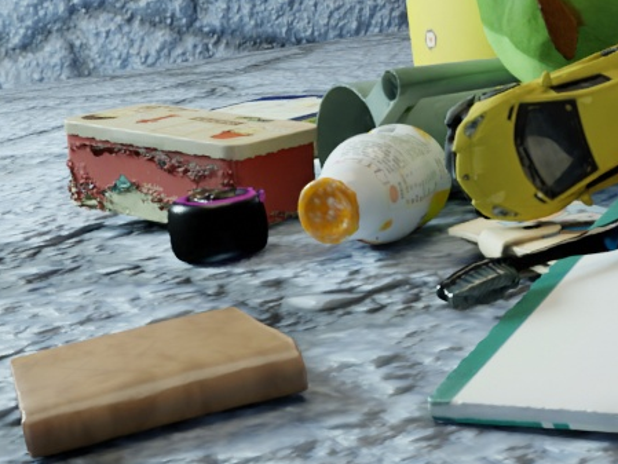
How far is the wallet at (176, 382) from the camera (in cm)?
49.6
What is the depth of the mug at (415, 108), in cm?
80.8
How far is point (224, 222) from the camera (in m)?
0.706
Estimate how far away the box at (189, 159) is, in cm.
83.8
